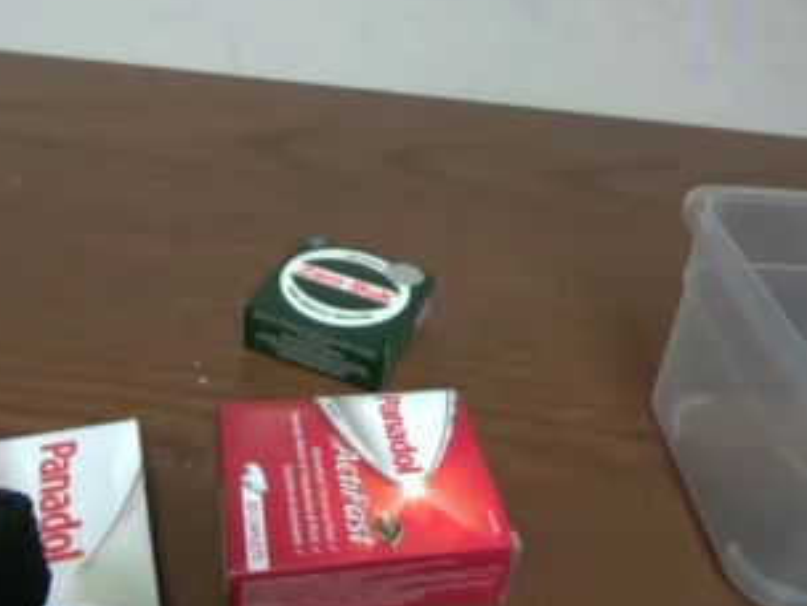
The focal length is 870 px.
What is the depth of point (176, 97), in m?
0.568
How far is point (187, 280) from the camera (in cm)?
40.3
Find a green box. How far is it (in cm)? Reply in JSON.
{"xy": [338, 306], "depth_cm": 36.0}
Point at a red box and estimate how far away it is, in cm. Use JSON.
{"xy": [367, 532], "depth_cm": 26.1}
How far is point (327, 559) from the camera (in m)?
0.251
